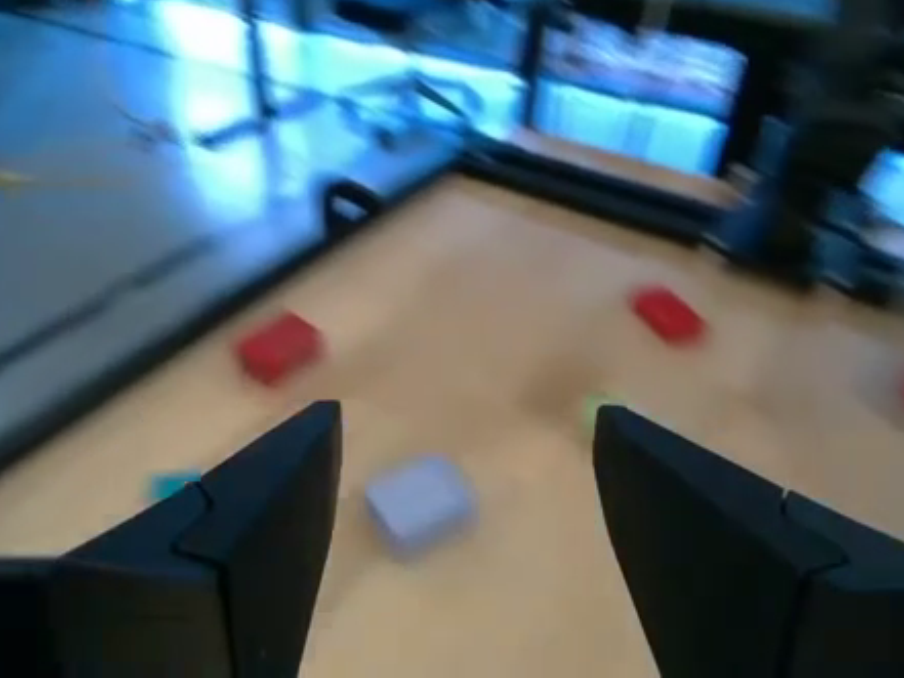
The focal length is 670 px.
### If the red block at (281, 349) is dragged toward the light blue rectangular block at (419, 496), which side of the red block at (281, 349) trails, left or right?
left

### Ranking the objects by how close they appear to the image's bottom edge, closest first, does the light blue rectangular block at (419, 496) rank above the red block at (281, 349)?
yes

